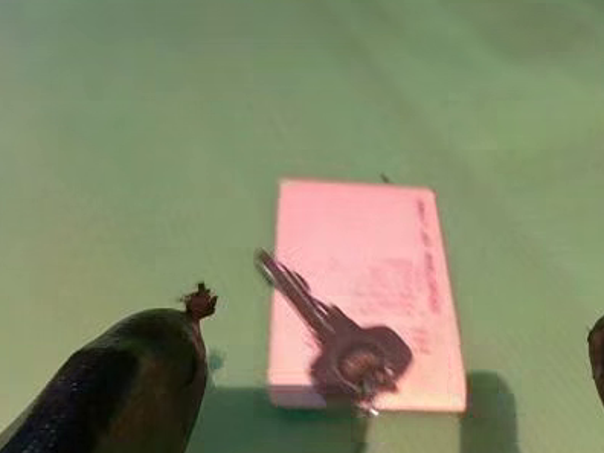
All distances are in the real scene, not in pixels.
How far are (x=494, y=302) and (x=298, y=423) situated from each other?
0.069m

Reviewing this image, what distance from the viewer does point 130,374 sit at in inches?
3.08

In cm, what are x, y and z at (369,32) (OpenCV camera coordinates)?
(2.8, -8.0, 26.2)

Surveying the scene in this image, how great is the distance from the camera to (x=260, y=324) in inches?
6.63

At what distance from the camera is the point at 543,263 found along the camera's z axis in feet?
0.615

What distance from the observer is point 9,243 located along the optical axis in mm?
187

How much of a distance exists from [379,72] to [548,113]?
67 mm

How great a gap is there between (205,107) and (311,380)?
0.115 metres

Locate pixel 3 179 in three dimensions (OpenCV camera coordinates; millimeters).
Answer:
(-93, -14, 204)

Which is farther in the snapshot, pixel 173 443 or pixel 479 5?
pixel 479 5

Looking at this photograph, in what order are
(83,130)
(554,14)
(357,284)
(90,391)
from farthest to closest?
(554,14)
(83,130)
(357,284)
(90,391)

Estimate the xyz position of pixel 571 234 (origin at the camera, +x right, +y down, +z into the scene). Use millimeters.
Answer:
(88, 3, 196)

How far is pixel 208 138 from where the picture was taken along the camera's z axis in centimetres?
21.7

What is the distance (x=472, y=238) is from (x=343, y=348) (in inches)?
2.41

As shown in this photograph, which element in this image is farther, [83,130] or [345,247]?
[83,130]

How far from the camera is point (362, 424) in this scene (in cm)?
15.0

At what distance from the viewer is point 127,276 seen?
0.180 metres

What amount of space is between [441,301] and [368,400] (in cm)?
3.9

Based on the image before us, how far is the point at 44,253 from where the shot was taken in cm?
18.5

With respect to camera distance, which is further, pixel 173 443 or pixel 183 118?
pixel 183 118

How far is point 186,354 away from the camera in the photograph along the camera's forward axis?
9.4cm

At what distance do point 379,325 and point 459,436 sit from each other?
0.035 m

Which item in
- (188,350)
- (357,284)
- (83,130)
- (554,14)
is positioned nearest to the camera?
(188,350)
